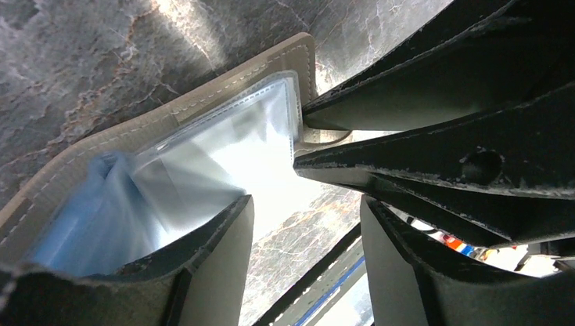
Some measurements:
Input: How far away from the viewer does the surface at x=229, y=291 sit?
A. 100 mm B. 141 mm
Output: A. 100 mm
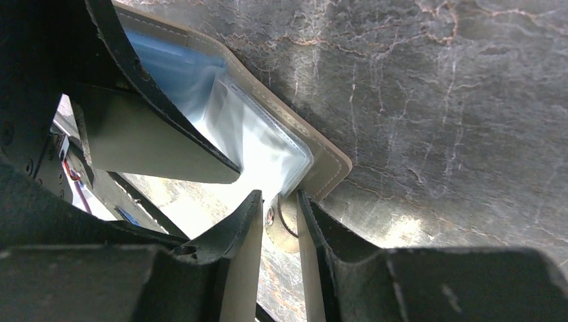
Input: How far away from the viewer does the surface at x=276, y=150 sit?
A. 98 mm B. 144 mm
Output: B. 144 mm
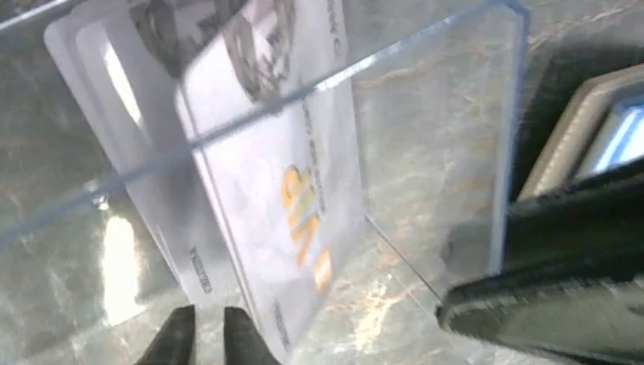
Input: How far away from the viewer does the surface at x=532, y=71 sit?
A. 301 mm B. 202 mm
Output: B. 202 mm
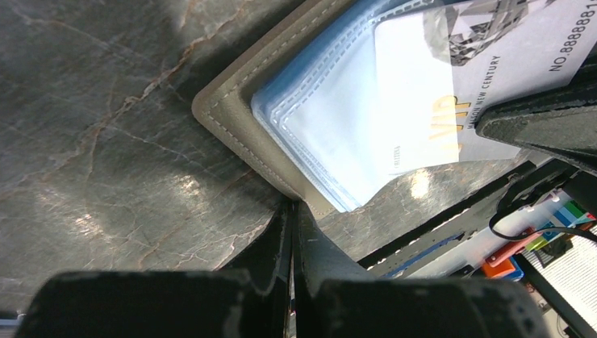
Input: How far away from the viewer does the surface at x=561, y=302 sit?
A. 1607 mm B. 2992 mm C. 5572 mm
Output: B. 2992 mm
